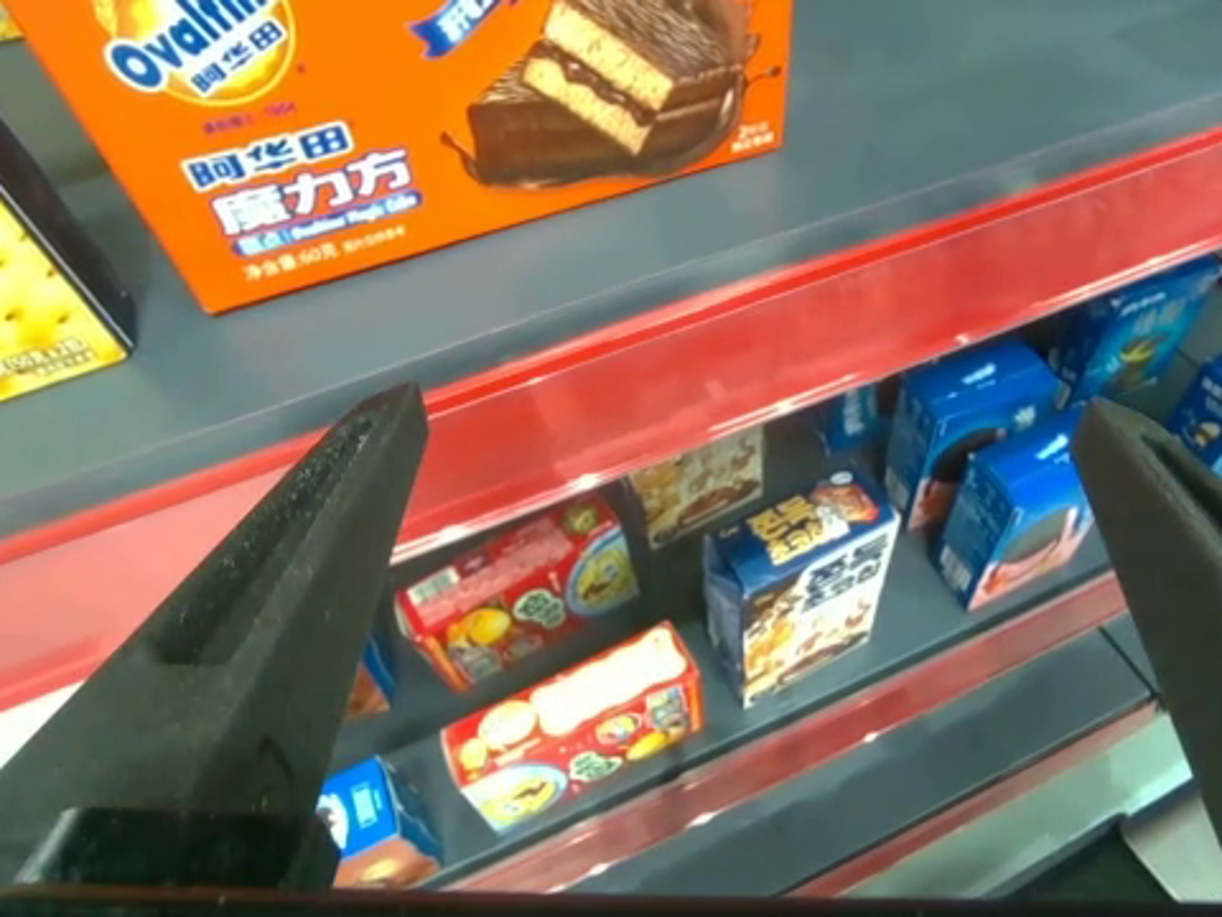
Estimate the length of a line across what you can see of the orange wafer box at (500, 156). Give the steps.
Physical span ≈ 15.9 cm
Edges: (103, 156), (752, 156)
Span in pixels = 752 - 103 = 649 px
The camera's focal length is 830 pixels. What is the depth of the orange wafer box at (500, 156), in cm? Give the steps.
Distance = focal length · physical span / span in pixels = 830 · 15.9 / 649 = 20.3 cm
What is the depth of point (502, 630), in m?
0.52
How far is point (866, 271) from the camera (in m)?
0.21
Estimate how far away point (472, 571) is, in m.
0.50
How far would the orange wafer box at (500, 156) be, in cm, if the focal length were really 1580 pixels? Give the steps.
Distance = focal length · physical span / span in pixels = 1580 · 15.9 / 649 = 38.7 cm
